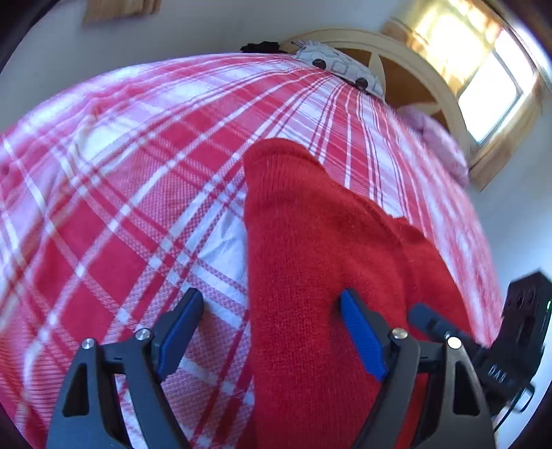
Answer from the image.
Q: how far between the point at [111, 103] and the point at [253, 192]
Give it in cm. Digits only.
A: 22.5
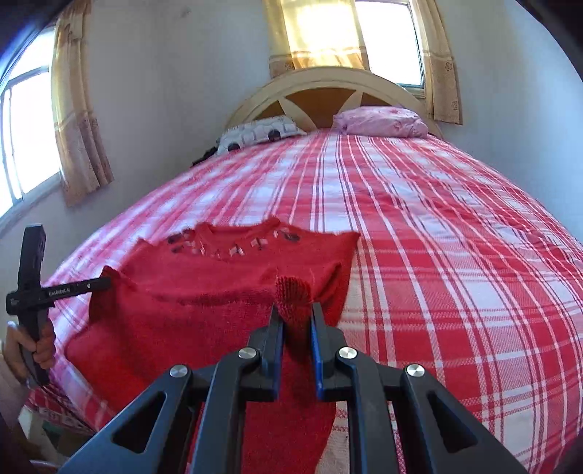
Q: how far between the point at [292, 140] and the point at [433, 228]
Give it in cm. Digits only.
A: 111.9
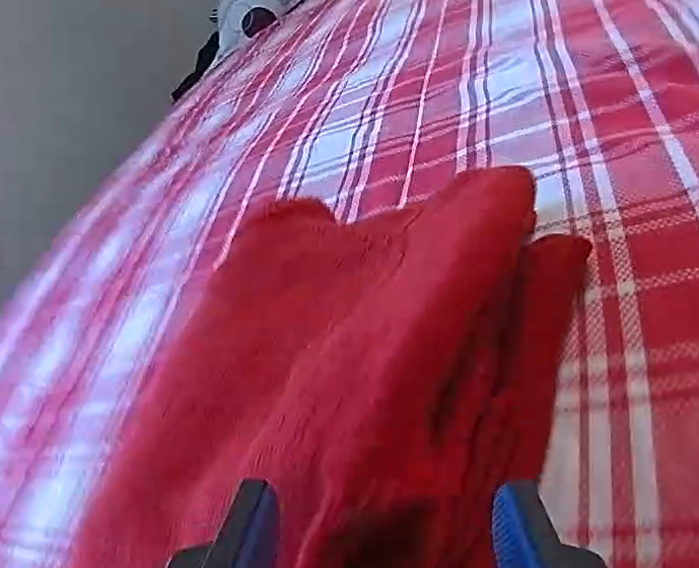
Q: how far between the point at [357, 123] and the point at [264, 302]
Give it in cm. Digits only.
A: 29.1
